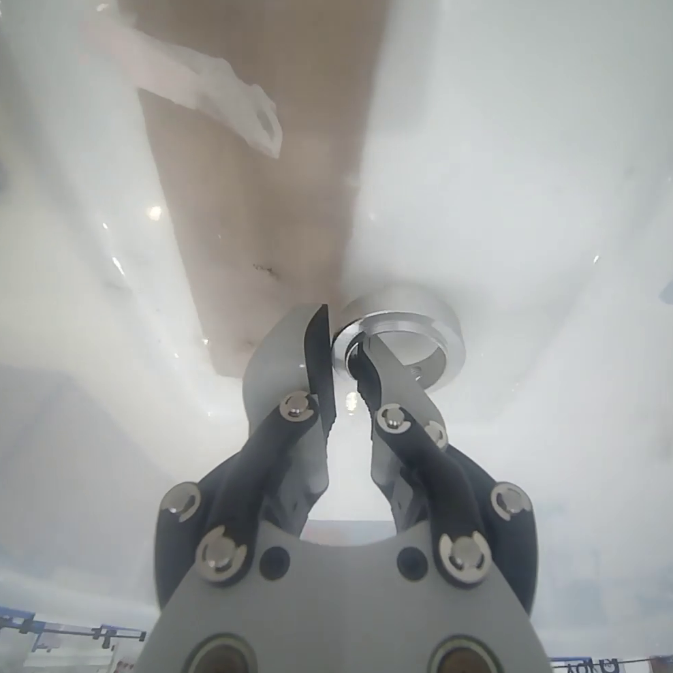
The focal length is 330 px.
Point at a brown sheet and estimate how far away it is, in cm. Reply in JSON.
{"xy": [266, 182], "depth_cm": 9.9}
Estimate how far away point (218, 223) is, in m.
0.110
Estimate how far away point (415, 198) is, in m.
0.099
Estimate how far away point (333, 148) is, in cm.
9.1
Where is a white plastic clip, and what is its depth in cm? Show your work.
Location: (225, 107)
Opposite edges: (86, 24), (280, 126)
Span in the image = sqrt((280 - 86)^2 + (126 - 24)^2) = 219 px
True span: about 5.4 cm
Distance = focal length * true span / span in the image = 330 * 5.4 / 219 = 8.1 cm
